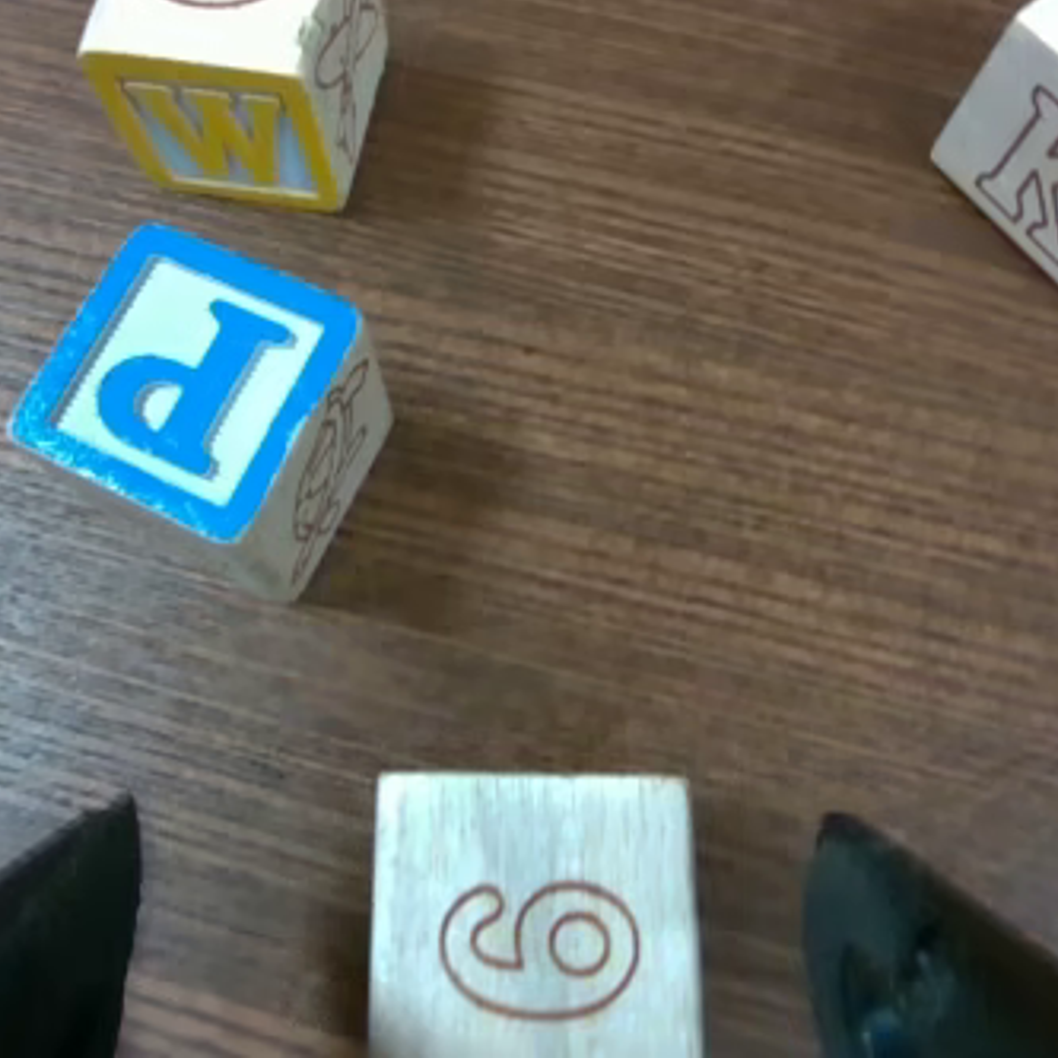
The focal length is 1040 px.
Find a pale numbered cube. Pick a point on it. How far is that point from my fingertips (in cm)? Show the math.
Where the fingertips would meet: pixel (470, 862), depth ≈ 9.5 cm
Pale numbered cube: pixel (535, 935), depth ≈ 9.6 cm
Ahead = object depth − fingertip depth = 9.6 − 9.5 = 0.1 cm
Right of the fingertips ≈ 0.6 cm
Down from the fingertips ≈ 0.7 cm
Total distance = √(ahead² + right² + down²) = √(0.1² + 0.6² + 0.7²) = 0.9 cm
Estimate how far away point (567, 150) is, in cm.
15.7
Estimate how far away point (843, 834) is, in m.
0.09
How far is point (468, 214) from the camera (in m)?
0.15
